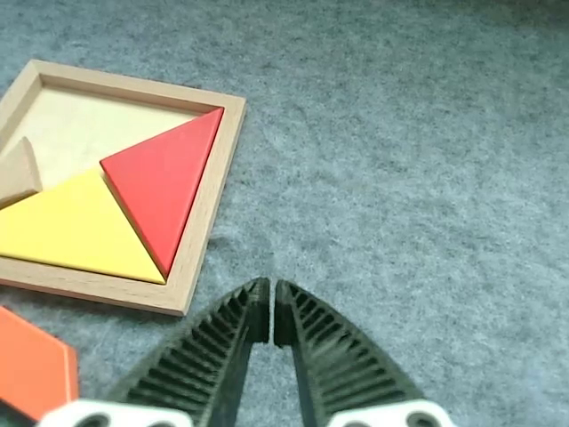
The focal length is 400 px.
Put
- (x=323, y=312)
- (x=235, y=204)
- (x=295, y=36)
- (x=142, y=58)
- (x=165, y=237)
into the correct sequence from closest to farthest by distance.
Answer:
(x=323, y=312) < (x=165, y=237) < (x=235, y=204) < (x=142, y=58) < (x=295, y=36)

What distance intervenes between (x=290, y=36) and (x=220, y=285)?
174 millimetres

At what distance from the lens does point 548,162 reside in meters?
0.23

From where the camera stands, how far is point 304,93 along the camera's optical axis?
0.24 metres

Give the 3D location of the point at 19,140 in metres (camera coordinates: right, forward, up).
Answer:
(-0.139, 0.202, 0.037)

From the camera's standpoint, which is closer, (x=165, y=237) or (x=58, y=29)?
(x=165, y=237)

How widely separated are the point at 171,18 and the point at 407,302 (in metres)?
0.23

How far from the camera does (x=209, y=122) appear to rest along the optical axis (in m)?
0.21

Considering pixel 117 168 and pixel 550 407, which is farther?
pixel 117 168

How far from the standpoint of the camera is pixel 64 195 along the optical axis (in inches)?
7.12

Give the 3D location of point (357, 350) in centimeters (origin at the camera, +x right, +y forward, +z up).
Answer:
(1.4, 9.2, -3.1)

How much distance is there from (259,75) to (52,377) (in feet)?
0.61

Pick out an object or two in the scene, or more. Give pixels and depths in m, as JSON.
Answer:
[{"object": "small unpainted triangle", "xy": [17, 169], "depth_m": 0.186}]

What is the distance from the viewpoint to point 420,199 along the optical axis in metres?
0.21

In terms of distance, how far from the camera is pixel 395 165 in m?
0.22

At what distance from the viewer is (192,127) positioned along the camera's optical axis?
207 mm

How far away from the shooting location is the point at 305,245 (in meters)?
0.19

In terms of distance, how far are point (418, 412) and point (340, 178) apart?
0.15 metres
